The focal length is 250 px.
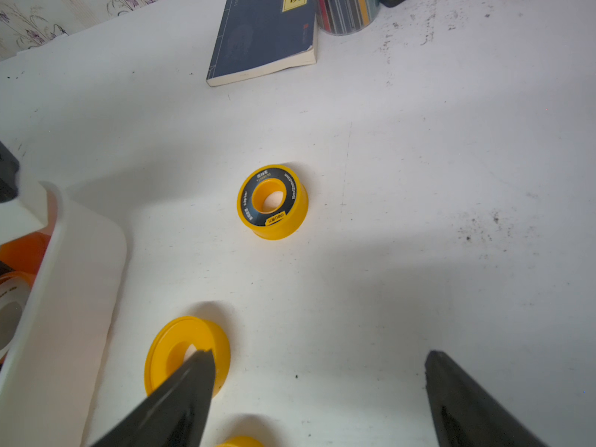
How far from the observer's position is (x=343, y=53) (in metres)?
0.26

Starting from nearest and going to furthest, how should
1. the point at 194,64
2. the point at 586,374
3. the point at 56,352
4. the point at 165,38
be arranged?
the point at 586,374 < the point at 56,352 < the point at 194,64 < the point at 165,38

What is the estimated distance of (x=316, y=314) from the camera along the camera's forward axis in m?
0.17

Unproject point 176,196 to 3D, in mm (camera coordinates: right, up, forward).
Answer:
(-119, 25, 255)

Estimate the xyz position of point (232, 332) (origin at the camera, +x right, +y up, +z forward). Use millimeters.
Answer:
(-47, -75, 189)

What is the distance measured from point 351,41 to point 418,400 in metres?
0.30

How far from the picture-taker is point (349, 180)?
20.2cm

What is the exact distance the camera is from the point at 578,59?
0.18 meters

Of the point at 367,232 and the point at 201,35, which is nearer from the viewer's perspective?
the point at 367,232

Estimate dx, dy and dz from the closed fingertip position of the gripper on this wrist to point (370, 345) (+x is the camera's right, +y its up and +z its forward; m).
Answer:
(0.040, -0.022, 0.062)

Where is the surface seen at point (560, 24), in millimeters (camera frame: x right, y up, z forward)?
(218, 154, 193)

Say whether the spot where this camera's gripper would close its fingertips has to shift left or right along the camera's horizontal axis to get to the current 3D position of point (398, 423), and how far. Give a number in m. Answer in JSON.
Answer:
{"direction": "right", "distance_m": 0.051}

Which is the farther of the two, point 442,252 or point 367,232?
point 367,232

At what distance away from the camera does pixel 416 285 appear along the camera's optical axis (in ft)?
0.53

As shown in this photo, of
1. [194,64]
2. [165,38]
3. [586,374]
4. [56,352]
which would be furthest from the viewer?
[165,38]

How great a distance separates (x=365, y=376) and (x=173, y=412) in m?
0.12

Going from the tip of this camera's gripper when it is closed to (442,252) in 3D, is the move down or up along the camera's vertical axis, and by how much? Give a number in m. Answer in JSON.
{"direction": "up", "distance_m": 0.032}

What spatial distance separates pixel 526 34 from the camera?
19.9 centimetres

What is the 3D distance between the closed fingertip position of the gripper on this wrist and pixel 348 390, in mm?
77

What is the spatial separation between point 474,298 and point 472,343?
24 millimetres

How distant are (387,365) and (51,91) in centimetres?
59.0

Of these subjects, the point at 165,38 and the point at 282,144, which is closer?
the point at 282,144

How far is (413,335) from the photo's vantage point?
0.15m

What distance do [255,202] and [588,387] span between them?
22.2cm

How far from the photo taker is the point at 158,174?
27.5cm

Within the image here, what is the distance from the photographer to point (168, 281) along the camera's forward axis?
22.2 cm
